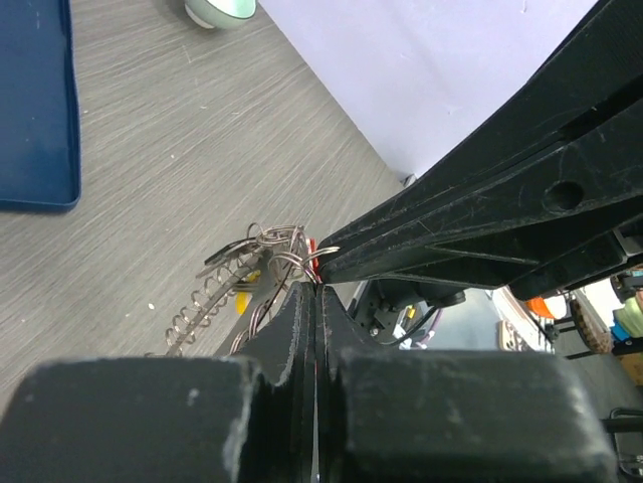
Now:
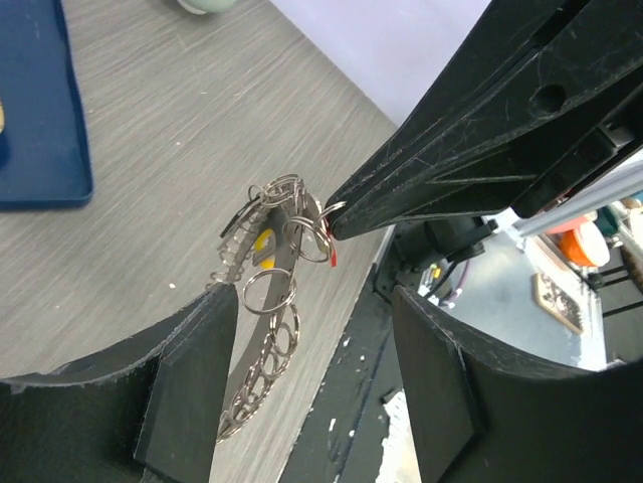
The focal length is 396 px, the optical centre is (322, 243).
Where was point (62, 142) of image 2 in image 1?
[51, 141]
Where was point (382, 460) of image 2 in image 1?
out of view
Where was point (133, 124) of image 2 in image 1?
[128, 130]
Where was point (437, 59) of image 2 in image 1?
[431, 106]
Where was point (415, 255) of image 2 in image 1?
[394, 294]
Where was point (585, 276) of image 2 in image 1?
[542, 326]
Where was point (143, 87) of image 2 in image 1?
[142, 93]
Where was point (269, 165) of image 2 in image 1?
[261, 189]
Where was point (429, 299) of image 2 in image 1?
[405, 341]
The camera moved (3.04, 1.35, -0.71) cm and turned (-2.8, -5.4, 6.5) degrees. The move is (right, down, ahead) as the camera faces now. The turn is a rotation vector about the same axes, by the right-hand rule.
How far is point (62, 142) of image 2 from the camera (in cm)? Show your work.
Same point in image 1: (51, 141)
Lens distortion: small
Corrected for the turn = (51, 141) rotated by (2.8, 5.4, -6.5) degrees = (90, 155)
Disparity in x = 90 - 62 = 28 px
Pixels from centre = 90 - 322 = -232 px
Depth = (focal length * move right - pixels from centre * move ahead) / disparity = (396 * 3.04 - (-232) * (-0.71)) / 28 = (1203.84 - 164.72) / 28 = 1039.12 / 28 = 37.1 cm
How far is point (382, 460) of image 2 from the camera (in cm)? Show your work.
Same point in image 1: out of view, so can't triangulate
Depth by eye ~ 42.9 cm
